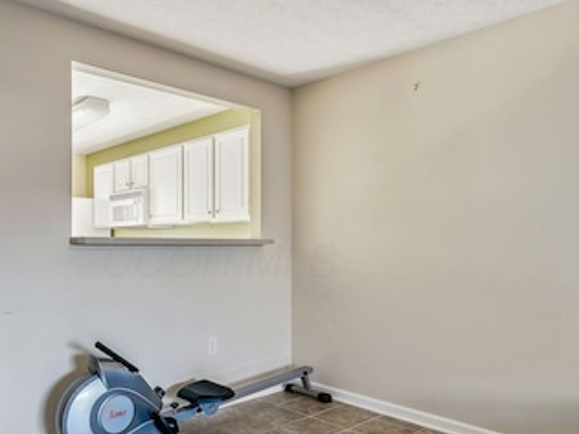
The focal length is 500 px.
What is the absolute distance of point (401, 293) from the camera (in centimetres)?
333

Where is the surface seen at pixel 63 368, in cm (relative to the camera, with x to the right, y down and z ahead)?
(-123, 82, 248)

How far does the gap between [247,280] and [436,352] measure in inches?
53.7

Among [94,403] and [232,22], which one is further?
[232,22]

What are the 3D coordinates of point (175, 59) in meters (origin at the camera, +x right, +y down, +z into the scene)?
(-0.75, -1.00, 3.20)

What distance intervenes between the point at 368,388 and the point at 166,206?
2.55 metres

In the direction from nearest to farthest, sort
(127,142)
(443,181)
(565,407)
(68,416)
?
(68,416) < (565,407) < (443,181) < (127,142)

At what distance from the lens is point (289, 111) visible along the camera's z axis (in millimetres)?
4049

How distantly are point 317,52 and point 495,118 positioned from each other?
112cm

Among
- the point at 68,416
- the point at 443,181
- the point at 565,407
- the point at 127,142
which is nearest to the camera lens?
the point at 68,416

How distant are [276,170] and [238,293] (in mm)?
1011

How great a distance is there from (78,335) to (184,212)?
208 cm

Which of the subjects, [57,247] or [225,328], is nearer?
[57,247]

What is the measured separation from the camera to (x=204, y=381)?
3.10 meters

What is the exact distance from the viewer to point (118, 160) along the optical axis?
221 inches

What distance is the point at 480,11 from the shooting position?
284 centimetres

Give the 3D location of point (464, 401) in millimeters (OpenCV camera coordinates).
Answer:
(1003, 1102, 3019)

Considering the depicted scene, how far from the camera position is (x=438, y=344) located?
315 centimetres

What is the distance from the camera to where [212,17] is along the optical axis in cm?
271

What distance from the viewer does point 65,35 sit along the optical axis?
2.62m

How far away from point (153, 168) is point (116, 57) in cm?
218

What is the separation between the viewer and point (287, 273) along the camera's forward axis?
397 centimetres

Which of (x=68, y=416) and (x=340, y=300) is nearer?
(x=68, y=416)
